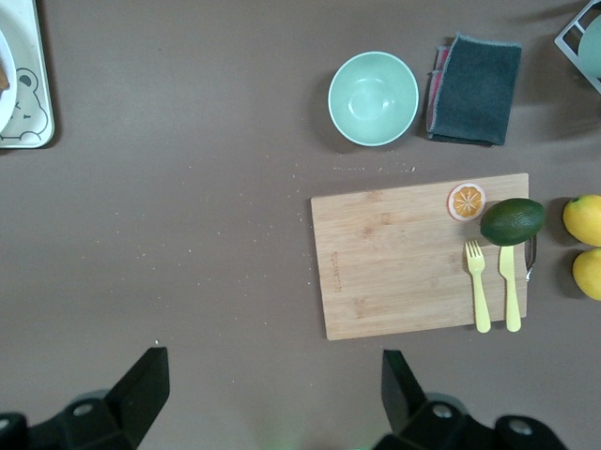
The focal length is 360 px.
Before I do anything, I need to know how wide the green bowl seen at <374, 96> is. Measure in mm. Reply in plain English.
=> It's about 120 mm across.
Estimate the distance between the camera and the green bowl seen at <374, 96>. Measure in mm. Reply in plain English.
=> It's roughly 512 mm from the lens.
